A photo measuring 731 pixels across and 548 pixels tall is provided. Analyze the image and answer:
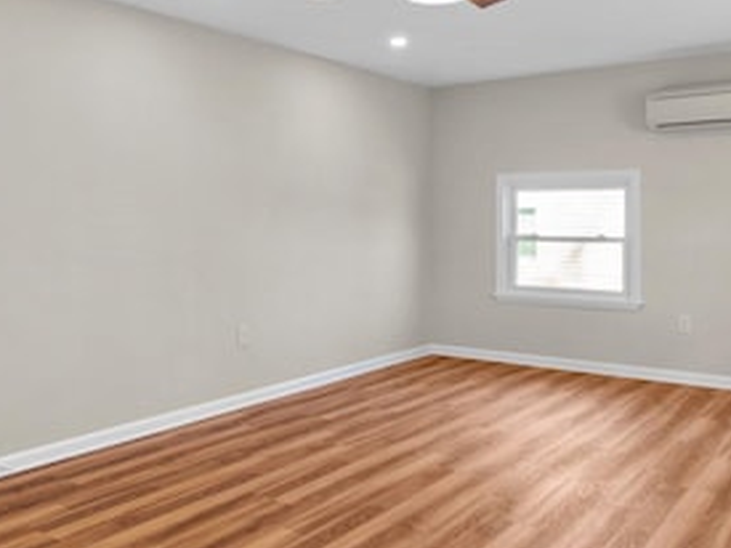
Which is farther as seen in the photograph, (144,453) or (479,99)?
(479,99)

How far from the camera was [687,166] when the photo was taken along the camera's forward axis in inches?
250

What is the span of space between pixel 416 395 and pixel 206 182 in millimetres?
2232

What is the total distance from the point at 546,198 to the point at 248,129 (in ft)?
10.0

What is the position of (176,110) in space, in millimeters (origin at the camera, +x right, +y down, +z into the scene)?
(-1221, -1050, 4673)

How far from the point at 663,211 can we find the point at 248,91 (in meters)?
3.51

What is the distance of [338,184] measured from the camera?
20.4 ft

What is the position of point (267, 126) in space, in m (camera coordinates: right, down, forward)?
(-0.74, -1.08, 5.42)

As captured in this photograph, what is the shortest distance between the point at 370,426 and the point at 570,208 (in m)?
3.10

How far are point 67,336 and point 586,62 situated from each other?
4.64 m

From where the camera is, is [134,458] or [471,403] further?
[471,403]

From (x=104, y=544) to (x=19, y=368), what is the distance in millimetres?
1249

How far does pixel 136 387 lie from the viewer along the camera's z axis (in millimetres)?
4513

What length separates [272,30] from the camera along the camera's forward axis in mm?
5061

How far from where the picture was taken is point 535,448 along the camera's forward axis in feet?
15.0

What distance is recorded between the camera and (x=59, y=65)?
3.93 metres

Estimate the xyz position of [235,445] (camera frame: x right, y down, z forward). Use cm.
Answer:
(-78, 99, 441)

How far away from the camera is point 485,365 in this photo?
7.00 m

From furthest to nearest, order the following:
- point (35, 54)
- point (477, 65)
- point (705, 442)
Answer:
point (477, 65)
point (705, 442)
point (35, 54)

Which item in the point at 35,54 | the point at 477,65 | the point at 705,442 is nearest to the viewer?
the point at 35,54

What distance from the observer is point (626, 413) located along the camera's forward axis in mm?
5444

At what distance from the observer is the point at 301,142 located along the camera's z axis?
5.77 meters

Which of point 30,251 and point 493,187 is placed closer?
point 30,251
